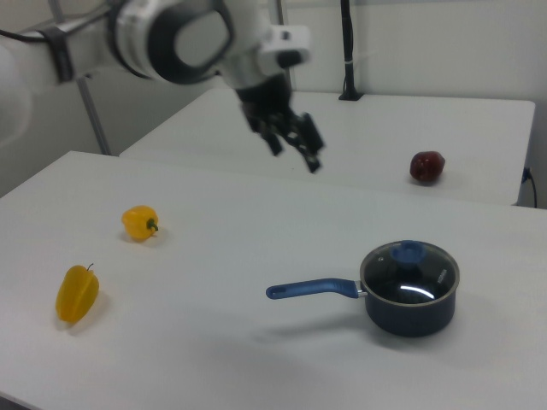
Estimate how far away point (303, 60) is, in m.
0.661
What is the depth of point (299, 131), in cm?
71.0
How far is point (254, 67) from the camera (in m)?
0.662
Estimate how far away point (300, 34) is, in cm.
67.0
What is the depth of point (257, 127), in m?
0.828
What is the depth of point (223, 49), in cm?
61.1
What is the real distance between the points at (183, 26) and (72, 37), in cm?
14.8
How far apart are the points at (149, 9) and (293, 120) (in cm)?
23.9
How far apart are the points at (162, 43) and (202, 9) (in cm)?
5.9
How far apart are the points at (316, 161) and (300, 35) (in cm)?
18.5
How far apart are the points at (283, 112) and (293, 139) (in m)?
0.046
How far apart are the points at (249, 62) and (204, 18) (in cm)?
9.6
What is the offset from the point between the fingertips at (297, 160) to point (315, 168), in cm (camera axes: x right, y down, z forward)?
2.6, 1.7, -4.9
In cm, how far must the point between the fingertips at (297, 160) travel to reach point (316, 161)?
5.9
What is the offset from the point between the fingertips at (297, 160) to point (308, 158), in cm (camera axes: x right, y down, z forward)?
1.5, 0.2, -5.7
